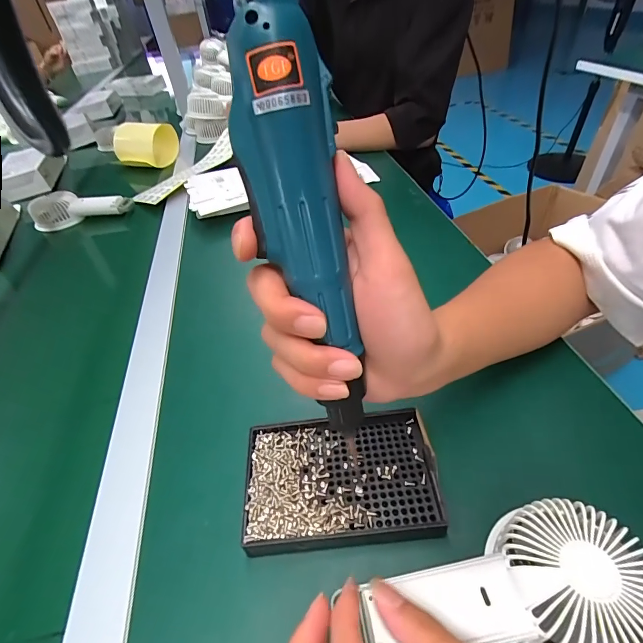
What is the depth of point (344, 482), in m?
0.270
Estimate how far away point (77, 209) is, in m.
0.653
